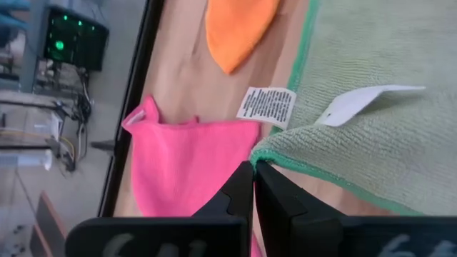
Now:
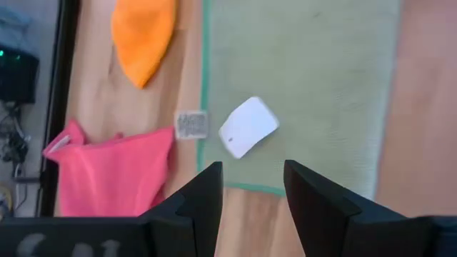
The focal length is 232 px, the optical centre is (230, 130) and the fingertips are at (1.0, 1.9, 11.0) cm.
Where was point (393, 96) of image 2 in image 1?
out of view
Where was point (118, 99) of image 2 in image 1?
[200, 81]
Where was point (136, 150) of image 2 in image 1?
[214, 137]
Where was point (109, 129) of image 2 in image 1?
[185, 110]
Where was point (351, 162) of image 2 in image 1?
out of view
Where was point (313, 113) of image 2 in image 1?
out of view
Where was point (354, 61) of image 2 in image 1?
out of view
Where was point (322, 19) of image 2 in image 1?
out of view
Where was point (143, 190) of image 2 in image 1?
[217, 180]
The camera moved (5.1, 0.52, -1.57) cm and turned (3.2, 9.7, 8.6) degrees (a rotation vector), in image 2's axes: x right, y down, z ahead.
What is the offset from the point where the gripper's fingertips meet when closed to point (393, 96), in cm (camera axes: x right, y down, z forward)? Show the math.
Same point in image 1: out of view, so can't triangulate
Depth ≈ 16.2 cm
Right of the camera = (x - centre x) * depth / focal length = (393 - 230) * 16.2 / 232 = 11.4 cm
Down from the camera = (y - centre y) * depth / focal length = (96 - 130) * 16.2 / 232 = -2.4 cm
Offset = (right, down, depth) - fingertips = (11.4, -2.4, 16.2) - (1.0, 1.9, 11.0) = (10.4, -4.3, 5.2) cm
Between the fingers? no
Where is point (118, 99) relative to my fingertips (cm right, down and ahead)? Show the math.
Same point in image 1: (200, 81)
Lens distortion: small
Corrected for the turn = (200, 81) rotated by (-3.2, -9.7, -8.6) degrees = (153, 101)
Parallax in x = 153 - 118 = 35 px
Pixels from centre = 153 - 230 = -77 px
Depth = (focal length * move right - pixels from centre * move ahead) / parallax = (232 * 5.1 - (-77) * (-1.57)) / 35 = (1183.2 - 120.89) / 35 = 1062.31 / 35 = 30.4 cm
Right of the camera = (x - centre x) * depth / focal length = (118 - 230) * 30.4 / 232 = -14.7 cm
Down from the camera = (y - centre y) * depth / focal length = (99 - 130) * 30.4 / 232 = -4.1 cm
Offset = (right, down, depth) - fingertips = (-14.7, -4.1, 30.4) - (1.0, 1.9, 11.0) = (-15.7, -6.0, 19.4) cm
Between the fingers? no
